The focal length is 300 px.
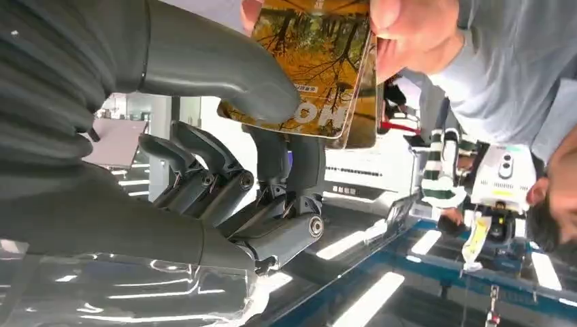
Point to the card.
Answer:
(315, 68)

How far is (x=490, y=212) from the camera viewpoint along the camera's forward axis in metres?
1.59
